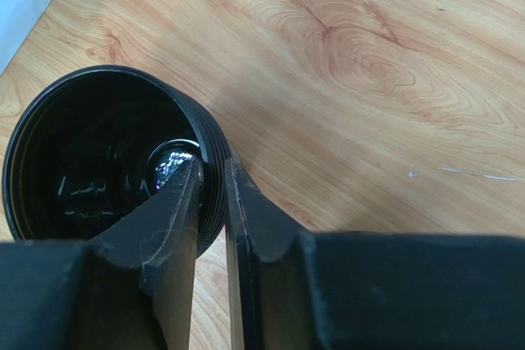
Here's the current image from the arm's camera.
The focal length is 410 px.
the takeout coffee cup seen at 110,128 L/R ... left
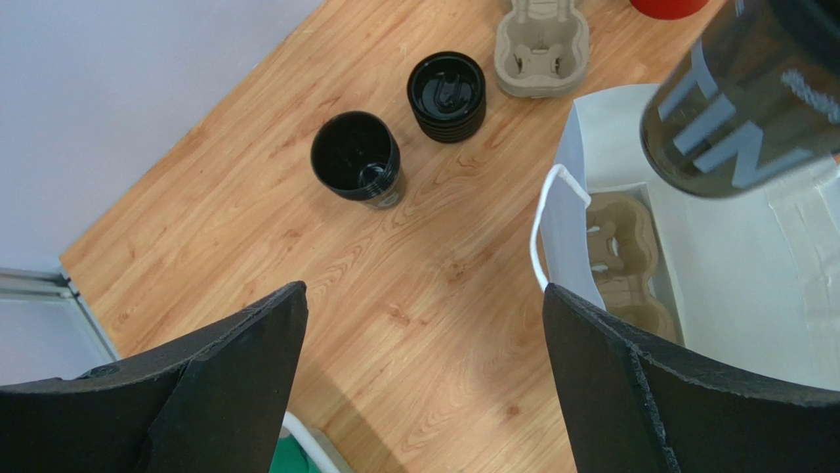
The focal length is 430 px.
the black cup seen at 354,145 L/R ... left
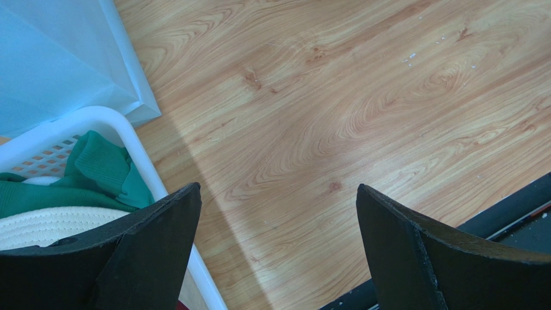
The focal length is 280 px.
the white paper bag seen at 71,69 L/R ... left
